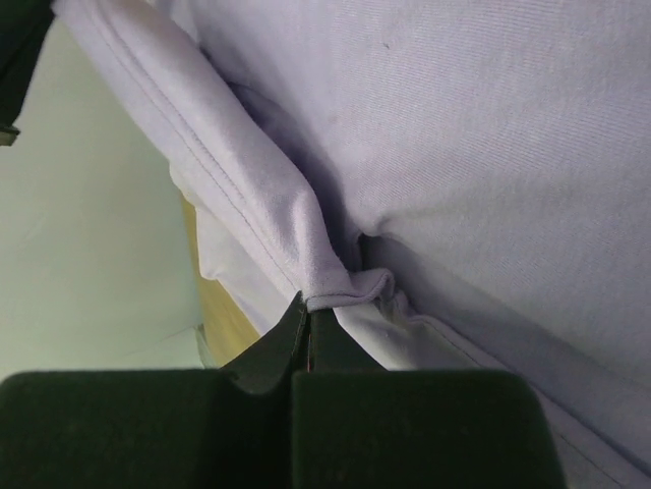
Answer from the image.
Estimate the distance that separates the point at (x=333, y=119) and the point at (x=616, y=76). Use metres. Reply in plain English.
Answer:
The Euclidean distance from the point at (x=333, y=119) to the point at (x=616, y=76) measures 0.09 m.
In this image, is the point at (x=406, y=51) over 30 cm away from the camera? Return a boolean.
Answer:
false
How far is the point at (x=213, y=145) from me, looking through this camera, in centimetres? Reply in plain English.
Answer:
The point at (x=213, y=145) has a depth from the camera of 17 cm.
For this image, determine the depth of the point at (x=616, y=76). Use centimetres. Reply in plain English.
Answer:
The camera sees the point at (x=616, y=76) at a depth of 7 cm.
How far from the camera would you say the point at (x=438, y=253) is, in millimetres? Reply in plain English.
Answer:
The camera is separated from the point at (x=438, y=253) by 121 mm.
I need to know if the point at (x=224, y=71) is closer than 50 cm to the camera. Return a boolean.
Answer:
true
